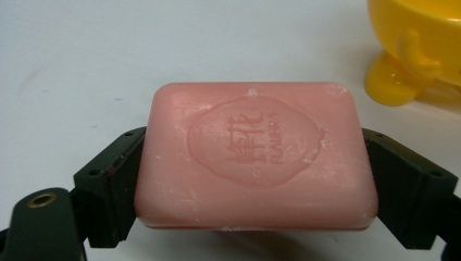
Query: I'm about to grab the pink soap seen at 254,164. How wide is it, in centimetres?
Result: ~4.8 centimetres.
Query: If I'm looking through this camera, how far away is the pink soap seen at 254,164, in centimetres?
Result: ~7.2 centimetres.
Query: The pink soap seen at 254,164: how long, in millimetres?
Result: ~71 millimetres.
